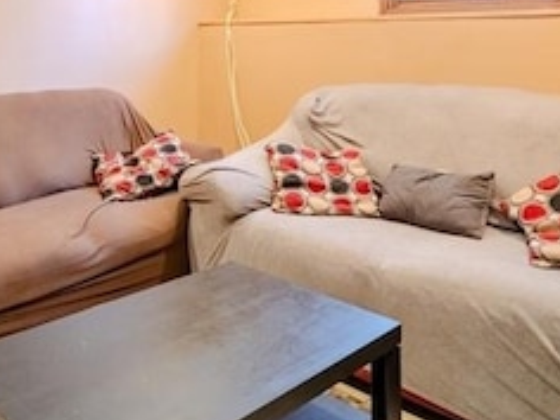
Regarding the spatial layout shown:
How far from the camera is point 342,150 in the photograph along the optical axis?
10.00 ft

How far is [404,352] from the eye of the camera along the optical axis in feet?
7.32

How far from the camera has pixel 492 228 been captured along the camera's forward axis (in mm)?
2687

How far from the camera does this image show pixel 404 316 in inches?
86.1

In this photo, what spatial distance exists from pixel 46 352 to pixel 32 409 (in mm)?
223

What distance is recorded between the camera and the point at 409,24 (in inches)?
127

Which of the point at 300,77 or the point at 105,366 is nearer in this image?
the point at 105,366

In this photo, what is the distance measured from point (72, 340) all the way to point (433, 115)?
1.94m

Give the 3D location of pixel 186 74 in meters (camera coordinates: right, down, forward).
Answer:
(-0.63, -0.90, 4.04)

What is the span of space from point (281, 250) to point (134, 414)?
3.94ft

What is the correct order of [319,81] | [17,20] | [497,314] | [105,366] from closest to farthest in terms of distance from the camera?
[105,366]
[497,314]
[17,20]
[319,81]

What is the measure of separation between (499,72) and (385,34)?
1.92 ft

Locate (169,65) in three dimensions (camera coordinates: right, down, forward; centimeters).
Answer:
(-71, -93, 389)

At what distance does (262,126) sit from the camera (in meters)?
3.95

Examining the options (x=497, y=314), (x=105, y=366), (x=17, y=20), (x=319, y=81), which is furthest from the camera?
(x=319, y=81)

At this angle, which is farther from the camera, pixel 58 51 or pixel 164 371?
pixel 58 51

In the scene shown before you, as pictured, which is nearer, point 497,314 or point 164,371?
point 164,371

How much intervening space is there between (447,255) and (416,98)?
3.10 ft

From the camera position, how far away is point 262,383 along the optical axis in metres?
1.46

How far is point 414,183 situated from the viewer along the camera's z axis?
107 inches

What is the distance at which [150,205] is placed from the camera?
8.99ft

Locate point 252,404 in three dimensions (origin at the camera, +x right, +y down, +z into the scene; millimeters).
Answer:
(-72, 380, 1386)

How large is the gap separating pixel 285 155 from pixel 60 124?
116 centimetres
